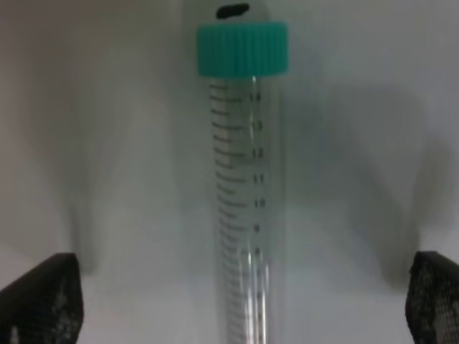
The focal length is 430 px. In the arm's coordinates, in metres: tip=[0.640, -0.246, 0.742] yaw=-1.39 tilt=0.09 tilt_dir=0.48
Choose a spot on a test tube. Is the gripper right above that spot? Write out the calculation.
Test tube: at (244, 201)
Where the gripper would land: (244, 258)
Offset right in the picture ≈ 0.000 m
Offset up in the picture ≈ 0.019 m
Picture right, in the arm's axes = (cos(yaw), sin(yaw)) = (cos(-1.39), sin(-1.39)) = (0.180, -0.984)
Picture up, in the arm's axes = (-sin(yaw), cos(yaw)) = (0.984, 0.180)
Move = offset right * picture right + offset up * picture up = 0.000 * (0.180, -0.984) + 0.019 * (0.984, 0.180) = (0.019, 0.003) m
Target = tip + move = (0.640, -0.246) + (0.019, 0.003) = (0.659, -0.243) m
Length of the move = sqrt(0.019^2 + 0.003^2) = 0.019 m
Lined up (within 0.02 m)? 0.019 < 0.02, so yes
